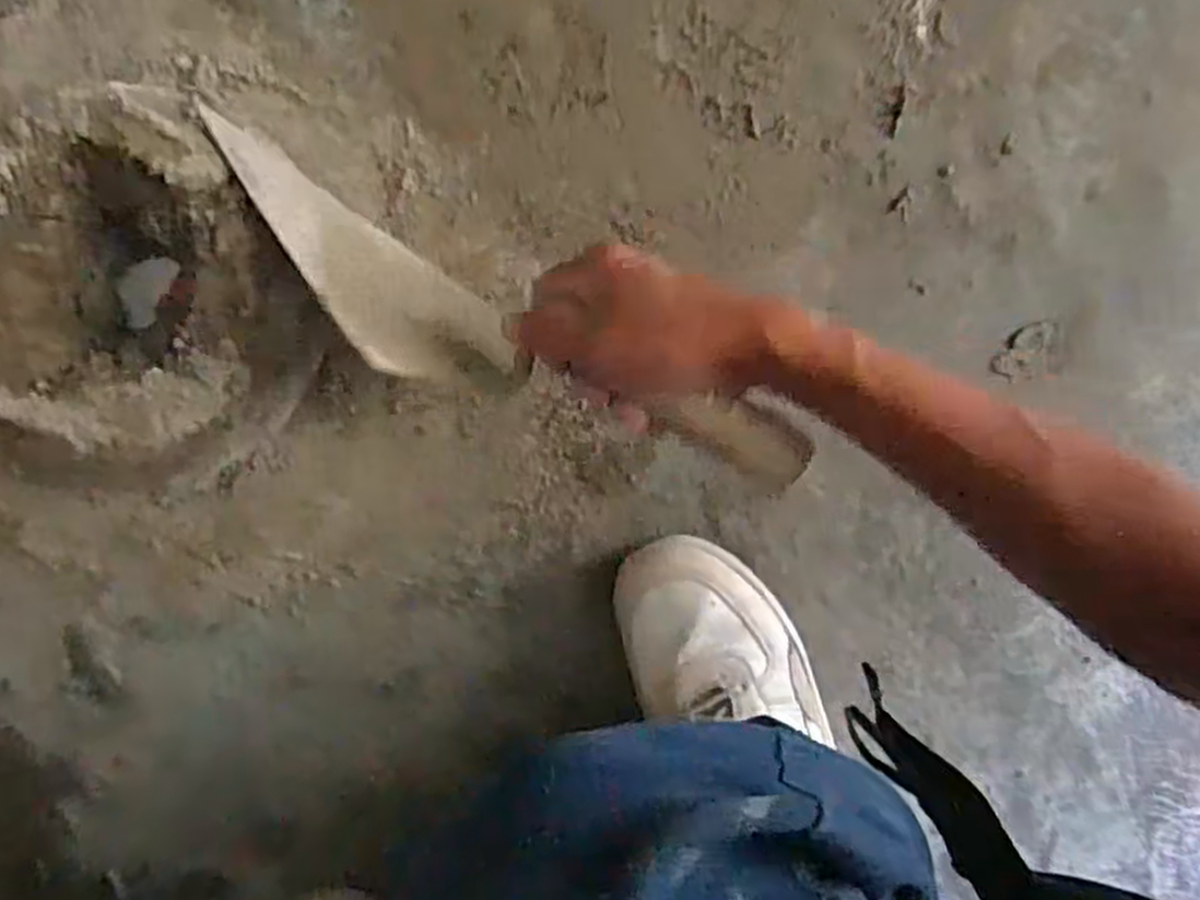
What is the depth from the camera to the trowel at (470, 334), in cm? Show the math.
Edge pixels: (205, 128), (813, 455)
True span parallel to the image plane ≈ 35.5 cm
Apparent span = √((813 − 205)² + (455 − 128)²) = 690 px
Focal length ≈ 880 px
Distance = focal length × true span ÷ apparent span = 880 × 35.5 ÷ 690 = 45.3 cm
